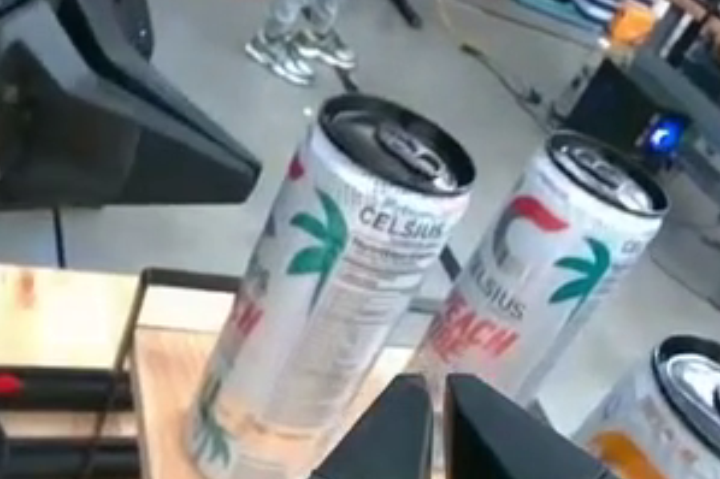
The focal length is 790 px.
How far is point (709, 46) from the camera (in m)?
3.54
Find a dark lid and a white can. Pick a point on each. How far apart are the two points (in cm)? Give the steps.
Dark lid: pixel (376, 131), depth ≈ 24.8 cm
White can: pixel (699, 429), depth ≈ 19.1 cm
Gap across the image ≈ 11.5 cm
Depth gap = 24.8 − 19.1 = 5.7 cm
Total distance = √(gap across the image² + depth gap²) = √(11.5² + 5.7²) = 12.8 cm
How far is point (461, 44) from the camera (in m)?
4.28
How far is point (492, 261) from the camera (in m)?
0.31
